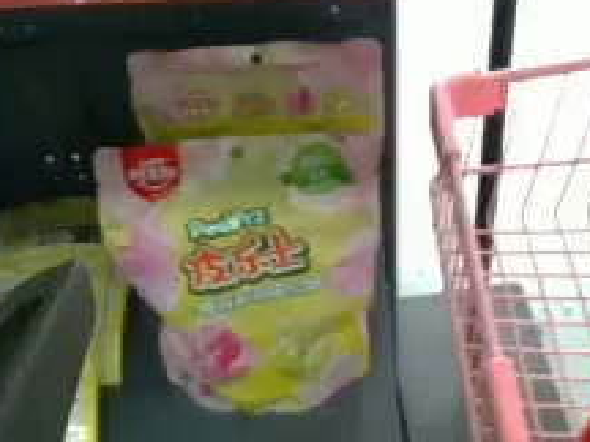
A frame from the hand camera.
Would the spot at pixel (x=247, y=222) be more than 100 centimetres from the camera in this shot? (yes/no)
no
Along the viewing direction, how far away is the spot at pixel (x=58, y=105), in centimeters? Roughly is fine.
roughly 73 centimetres
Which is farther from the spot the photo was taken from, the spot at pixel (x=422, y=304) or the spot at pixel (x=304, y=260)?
the spot at pixel (x=422, y=304)
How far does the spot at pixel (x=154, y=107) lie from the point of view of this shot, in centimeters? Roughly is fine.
roughly 62 centimetres
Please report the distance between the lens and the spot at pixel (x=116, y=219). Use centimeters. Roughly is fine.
roughly 56 centimetres
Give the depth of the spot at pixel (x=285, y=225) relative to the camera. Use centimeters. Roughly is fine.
roughly 55 centimetres
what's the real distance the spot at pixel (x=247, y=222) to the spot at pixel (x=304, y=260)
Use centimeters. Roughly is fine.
roughly 4 centimetres
